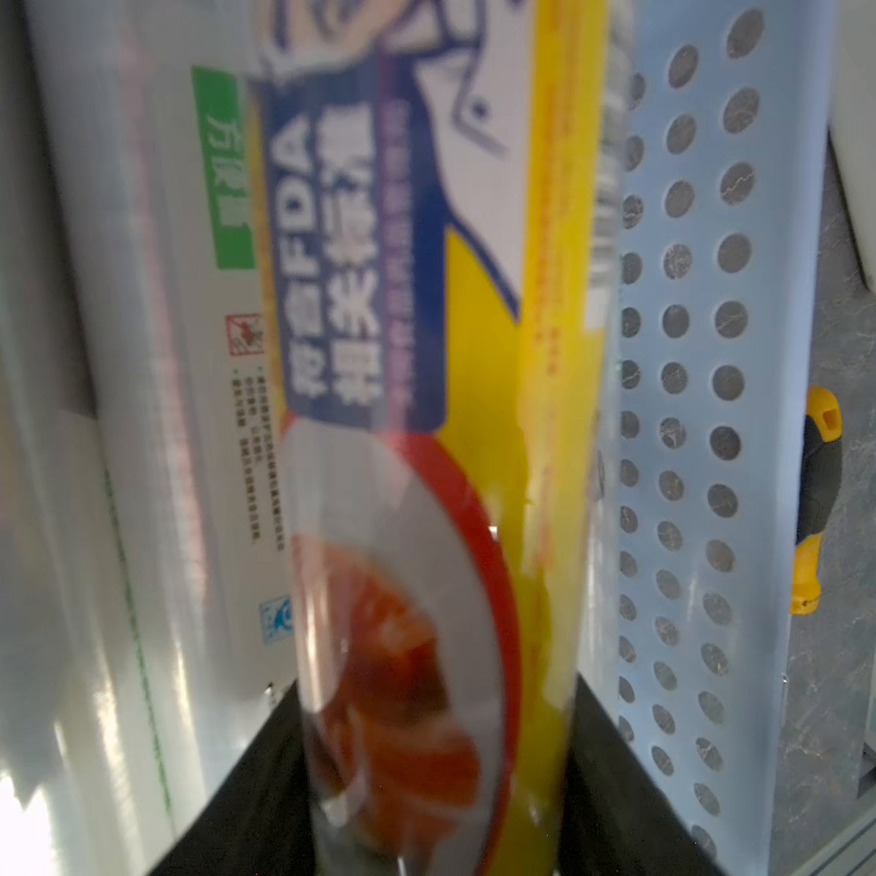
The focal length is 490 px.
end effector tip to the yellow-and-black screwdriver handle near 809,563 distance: 9.4 in
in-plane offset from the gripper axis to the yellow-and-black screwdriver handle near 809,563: 7.5 in right / 3.1 in down
